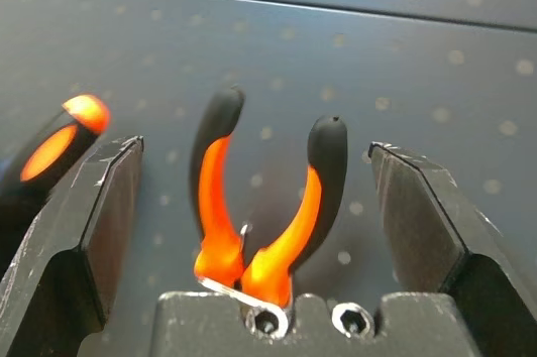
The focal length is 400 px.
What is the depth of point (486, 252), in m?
0.075
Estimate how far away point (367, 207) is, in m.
0.184
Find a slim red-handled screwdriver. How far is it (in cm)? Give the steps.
Location: (29, 173)
Edge pixels: (6, 196), (101, 102)
Apparent size = √((101 − 6)² + (196 − 102)²) = 134 px
Real size ≈ 6.2 cm
Distance = focal length × real size / apparent size = 400 × 6.2 / 134 = 18.5 cm
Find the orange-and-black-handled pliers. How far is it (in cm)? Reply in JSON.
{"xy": [262, 279], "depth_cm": 16.8}
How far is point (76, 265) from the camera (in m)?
0.085
